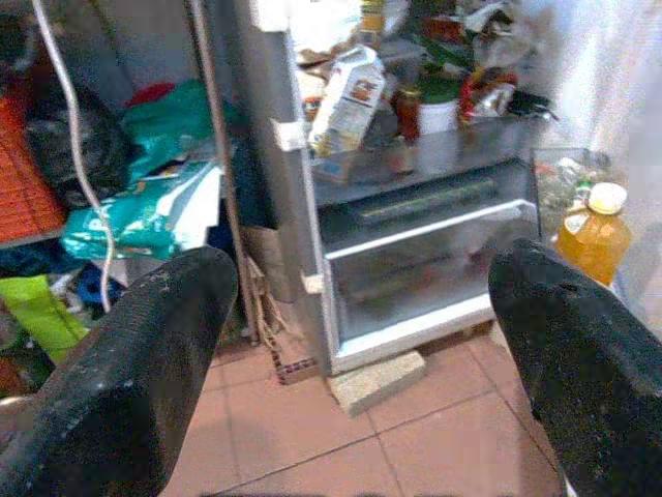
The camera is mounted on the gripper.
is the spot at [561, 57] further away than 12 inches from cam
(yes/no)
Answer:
Yes
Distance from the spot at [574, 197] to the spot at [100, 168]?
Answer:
Around 29.2 inches
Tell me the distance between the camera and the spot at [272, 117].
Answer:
Around 21.3 inches
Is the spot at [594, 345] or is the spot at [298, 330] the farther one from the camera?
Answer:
The spot at [298, 330]
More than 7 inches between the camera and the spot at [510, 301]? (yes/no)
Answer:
No
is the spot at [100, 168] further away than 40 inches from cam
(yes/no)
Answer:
No
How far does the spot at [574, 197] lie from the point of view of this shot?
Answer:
Around 25.7 inches
